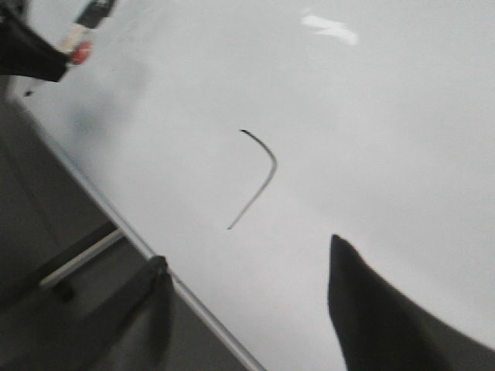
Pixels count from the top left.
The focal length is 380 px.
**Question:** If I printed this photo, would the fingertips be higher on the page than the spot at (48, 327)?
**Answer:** Yes.

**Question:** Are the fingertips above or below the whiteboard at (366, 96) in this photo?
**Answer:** Below.

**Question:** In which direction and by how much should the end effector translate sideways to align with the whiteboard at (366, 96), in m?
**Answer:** Right: 0.101 m.

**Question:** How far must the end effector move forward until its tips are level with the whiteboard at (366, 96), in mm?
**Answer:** 238 mm.

